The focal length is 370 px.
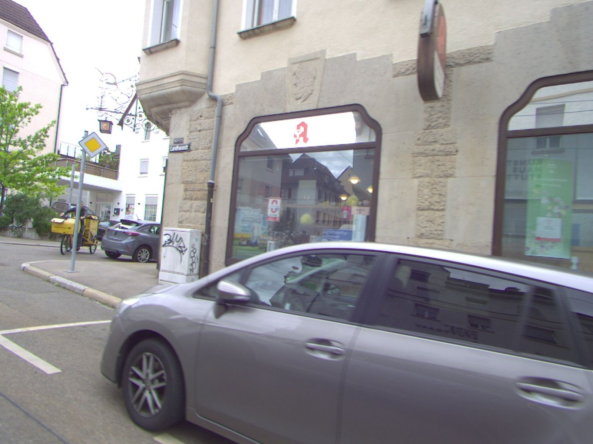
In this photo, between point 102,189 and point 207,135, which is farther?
point 102,189

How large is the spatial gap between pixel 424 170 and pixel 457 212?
75cm

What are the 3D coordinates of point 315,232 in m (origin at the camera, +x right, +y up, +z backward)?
(0.37, -0.19, -7.01)

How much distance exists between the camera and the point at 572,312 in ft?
5.70

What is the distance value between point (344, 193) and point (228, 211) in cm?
507

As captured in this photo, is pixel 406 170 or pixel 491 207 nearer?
pixel 491 207

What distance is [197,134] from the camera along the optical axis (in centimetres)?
781

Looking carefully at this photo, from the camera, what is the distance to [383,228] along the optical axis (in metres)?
5.59

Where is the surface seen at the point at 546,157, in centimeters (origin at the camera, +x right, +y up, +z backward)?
(332, 82, -486)

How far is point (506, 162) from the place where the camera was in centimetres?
487

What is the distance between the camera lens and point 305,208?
7.02m

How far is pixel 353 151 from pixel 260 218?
7.70 ft

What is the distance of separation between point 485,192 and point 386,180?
1368 millimetres

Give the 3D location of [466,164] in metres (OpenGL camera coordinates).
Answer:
(2.35, 0.77, -5.07)

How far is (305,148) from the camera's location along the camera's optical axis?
21.2 ft

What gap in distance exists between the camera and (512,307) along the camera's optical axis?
110 inches

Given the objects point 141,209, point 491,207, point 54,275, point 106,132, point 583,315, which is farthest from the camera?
point 141,209

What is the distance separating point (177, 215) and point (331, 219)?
343 cm

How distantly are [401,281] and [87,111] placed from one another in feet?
30.2

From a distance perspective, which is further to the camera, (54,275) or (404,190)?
(54,275)

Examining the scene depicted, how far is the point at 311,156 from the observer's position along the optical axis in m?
6.44

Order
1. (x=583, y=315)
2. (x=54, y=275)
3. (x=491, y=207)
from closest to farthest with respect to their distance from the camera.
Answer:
(x=583, y=315) → (x=491, y=207) → (x=54, y=275)

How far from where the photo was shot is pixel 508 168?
203 inches
